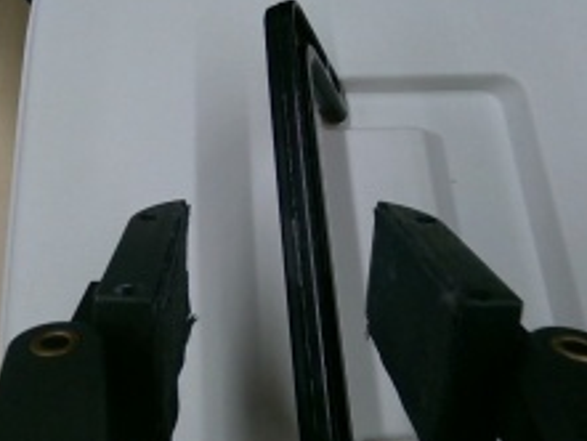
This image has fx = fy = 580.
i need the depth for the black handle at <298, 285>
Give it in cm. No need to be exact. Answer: 11
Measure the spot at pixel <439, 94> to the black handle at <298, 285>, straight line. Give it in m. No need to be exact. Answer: 0.09
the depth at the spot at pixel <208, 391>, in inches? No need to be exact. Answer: 5
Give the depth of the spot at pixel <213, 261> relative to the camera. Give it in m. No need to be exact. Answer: 0.15
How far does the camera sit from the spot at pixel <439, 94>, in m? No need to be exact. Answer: 0.18
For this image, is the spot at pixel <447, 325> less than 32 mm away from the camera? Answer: No.
